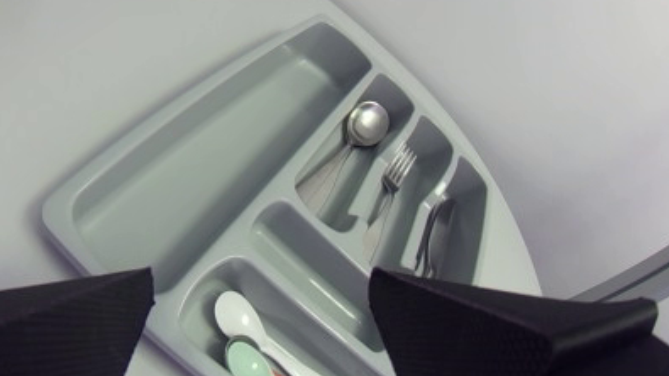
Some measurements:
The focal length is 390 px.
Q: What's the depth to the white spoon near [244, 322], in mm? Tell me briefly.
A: Relative to the camera, the white spoon near [244, 322] sits at a depth of 222 millimeters.
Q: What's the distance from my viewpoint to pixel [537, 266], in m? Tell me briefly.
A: Pixel [537, 266] sits 0.778 meters from the camera.
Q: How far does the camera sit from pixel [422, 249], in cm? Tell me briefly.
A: The distance between the lens and pixel [422, 249] is 38.4 centimeters.
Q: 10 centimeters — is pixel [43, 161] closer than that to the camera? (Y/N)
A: N
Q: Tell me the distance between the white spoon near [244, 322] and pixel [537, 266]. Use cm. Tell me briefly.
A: Going straight from the white spoon near [244, 322] to pixel [537, 266] covers 76.8 centimeters.
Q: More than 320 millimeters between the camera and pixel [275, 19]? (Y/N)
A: Y
